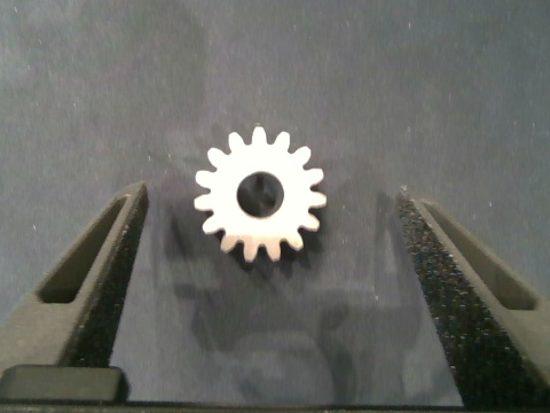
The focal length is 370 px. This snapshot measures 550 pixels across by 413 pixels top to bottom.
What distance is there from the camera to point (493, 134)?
15.6 cm

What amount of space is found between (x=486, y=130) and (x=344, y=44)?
66mm

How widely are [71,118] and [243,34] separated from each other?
7.2cm

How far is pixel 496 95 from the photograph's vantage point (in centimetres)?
15.6

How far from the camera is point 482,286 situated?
3.39 inches

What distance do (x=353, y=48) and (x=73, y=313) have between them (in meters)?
0.133

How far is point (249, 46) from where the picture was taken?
0.141 m

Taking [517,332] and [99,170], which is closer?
[517,332]

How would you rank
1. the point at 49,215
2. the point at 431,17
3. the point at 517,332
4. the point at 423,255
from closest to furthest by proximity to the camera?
1. the point at 517,332
2. the point at 423,255
3. the point at 49,215
4. the point at 431,17

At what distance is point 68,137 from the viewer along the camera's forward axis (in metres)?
0.132

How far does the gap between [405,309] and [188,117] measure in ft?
0.369

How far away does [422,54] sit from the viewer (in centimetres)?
15.1

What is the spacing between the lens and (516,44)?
0.515 feet

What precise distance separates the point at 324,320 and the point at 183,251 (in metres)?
0.061

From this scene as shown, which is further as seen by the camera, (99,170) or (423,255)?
(99,170)

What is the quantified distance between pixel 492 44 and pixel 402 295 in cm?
10.6

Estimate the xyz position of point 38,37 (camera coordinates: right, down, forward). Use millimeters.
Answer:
(-88, -63, 130)

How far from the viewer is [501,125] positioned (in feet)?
0.514

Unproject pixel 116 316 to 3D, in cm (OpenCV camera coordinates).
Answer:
(-4.0, 2.7, 9.0)

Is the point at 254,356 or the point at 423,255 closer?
the point at 423,255

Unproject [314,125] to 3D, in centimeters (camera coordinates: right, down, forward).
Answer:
(1.5, -3.1, 14.5)

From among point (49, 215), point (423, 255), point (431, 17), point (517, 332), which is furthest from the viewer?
point (431, 17)

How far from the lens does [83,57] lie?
0.433 ft
